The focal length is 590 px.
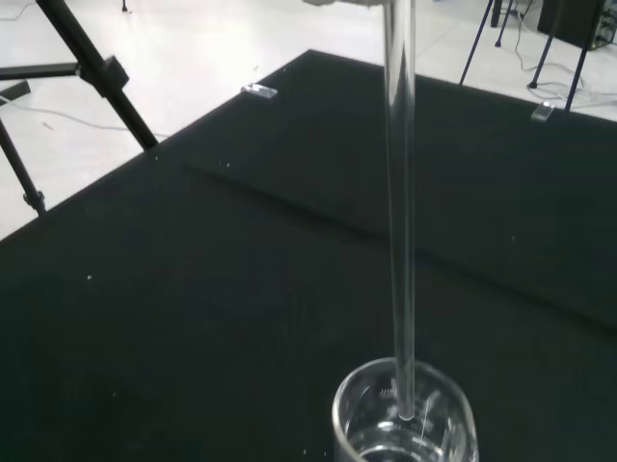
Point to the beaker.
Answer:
(405, 423)

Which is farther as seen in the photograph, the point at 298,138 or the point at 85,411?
the point at 298,138

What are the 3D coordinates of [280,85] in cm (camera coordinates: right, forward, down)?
(-4.1, 77.3, -19.3)

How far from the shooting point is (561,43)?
269.4cm

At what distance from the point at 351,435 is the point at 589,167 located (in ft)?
1.419

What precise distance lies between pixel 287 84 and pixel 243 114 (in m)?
0.095

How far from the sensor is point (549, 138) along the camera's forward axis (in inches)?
26.30

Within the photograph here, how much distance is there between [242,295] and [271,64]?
217.0cm

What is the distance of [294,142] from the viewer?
66.2 cm

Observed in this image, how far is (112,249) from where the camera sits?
525 mm

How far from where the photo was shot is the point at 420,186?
597 millimetres

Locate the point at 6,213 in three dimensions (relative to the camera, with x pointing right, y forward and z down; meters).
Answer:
(-0.885, 1.726, -0.055)

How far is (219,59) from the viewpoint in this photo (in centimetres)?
255.4

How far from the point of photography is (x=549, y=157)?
2.088ft

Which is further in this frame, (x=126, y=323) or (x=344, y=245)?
(x=344, y=245)

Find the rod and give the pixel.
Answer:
(399,202)

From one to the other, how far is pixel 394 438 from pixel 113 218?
1.129 ft

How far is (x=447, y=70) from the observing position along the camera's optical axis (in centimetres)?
246.0

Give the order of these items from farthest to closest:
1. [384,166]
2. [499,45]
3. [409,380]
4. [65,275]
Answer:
[499,45] > [384,166] > [65,275] > [409,380]
